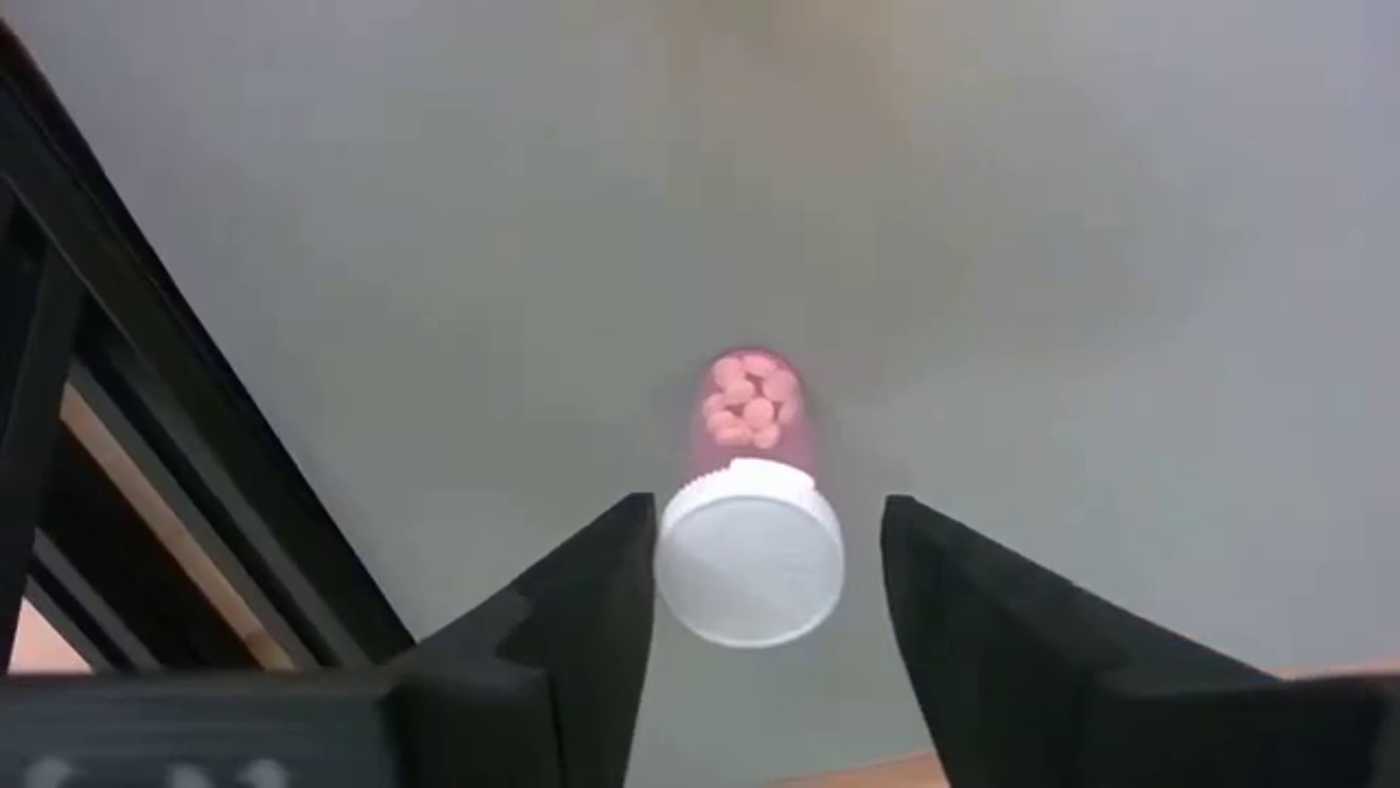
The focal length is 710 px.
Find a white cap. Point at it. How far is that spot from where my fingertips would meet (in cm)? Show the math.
Where the fingertips would meet: at (772, 524), depth ≈ 11.0 cm
White cap: at (751, 554), depth ≈ 8.6 cm
Forward = object depth - fingertip depth = 8.6 - 11.0 = -2.4 cm
Right of the fingertips ≈ -0.5 cm
Down from the fingertips ≈ 0.0 cm
Distance = √(forward² + right² + down²) = √((-2.4)² + (-0.5)² + 0.0²) = 2.5 cm
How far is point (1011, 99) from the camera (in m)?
0.12
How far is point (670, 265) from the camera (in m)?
0.14
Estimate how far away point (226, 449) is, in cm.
15.1
